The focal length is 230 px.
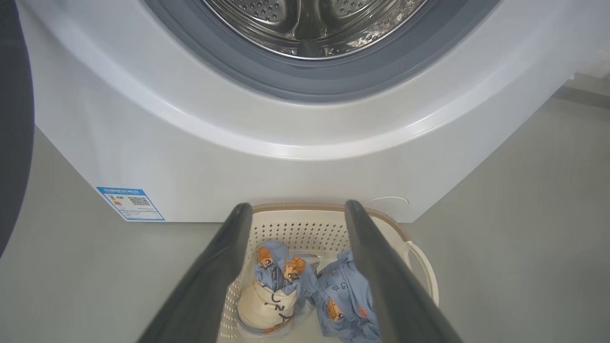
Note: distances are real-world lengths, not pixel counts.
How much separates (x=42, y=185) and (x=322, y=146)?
0.567m

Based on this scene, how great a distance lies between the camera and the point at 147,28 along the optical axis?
0.187 meters

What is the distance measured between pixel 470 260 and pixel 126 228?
27.44 inches

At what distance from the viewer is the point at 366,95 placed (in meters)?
0.259

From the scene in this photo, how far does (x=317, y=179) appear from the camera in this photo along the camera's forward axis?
0.355 m

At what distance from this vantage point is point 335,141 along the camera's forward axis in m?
0.311

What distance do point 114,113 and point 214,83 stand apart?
106 mm

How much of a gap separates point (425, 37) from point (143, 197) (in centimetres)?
42.4

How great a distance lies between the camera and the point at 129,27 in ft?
0.608

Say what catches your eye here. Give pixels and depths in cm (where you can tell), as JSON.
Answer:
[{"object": "clothes", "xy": [286, 276], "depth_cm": 33.6}, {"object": "blue label", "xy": [131, 203], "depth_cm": 36.8}, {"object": "washing machine door", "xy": [14, 119]}]

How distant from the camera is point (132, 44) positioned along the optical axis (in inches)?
7.70

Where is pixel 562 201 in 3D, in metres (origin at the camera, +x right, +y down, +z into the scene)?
(0.760, 0.107, 0.656)

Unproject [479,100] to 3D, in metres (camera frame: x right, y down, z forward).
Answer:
(0.197, -0.073, 0.259)

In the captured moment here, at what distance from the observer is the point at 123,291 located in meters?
0.369

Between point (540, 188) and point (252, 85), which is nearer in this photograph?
point (252, 85)

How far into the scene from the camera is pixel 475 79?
249mm

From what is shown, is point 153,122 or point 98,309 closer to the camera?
point 153,122

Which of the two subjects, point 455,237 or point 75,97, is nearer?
point 75,97
